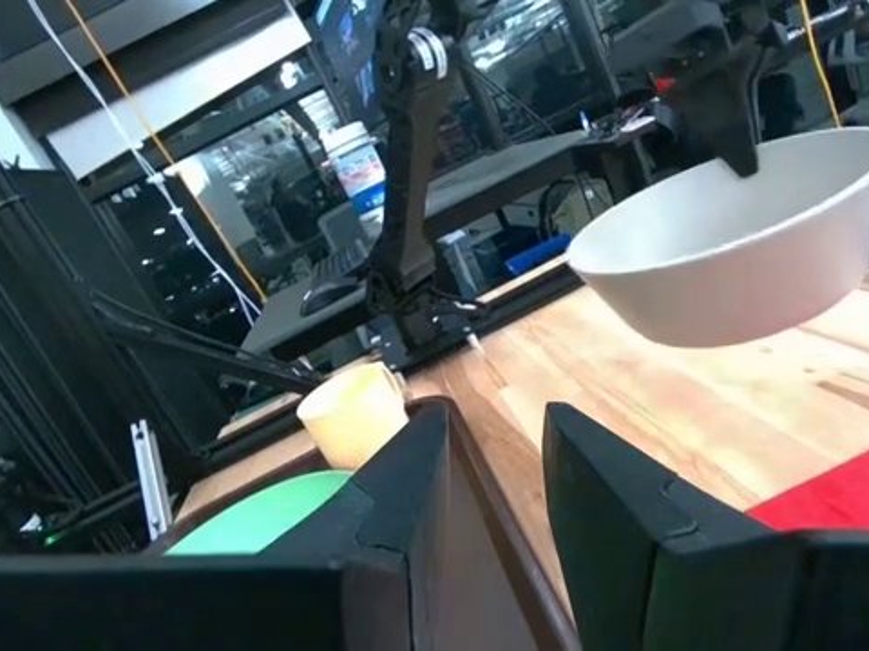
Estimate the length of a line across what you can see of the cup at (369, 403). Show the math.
True span ≈ 9.6 cm
Edges: (316, 444), (398, 382)
Apparent span = √((398 − 316)² + (444 − 382)²) = 103 px
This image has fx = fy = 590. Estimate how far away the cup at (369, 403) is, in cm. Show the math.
Depth = focal length × true span / apparent span = 590 × 9.6 / 103 = 55.0 cm
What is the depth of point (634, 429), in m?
0.446
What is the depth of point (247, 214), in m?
3.525
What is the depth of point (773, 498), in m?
0.320
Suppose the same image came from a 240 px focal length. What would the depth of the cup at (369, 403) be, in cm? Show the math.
Depth = focal length × true span / apparent span = 240 × 9.6 / 103 = 22.4 cm
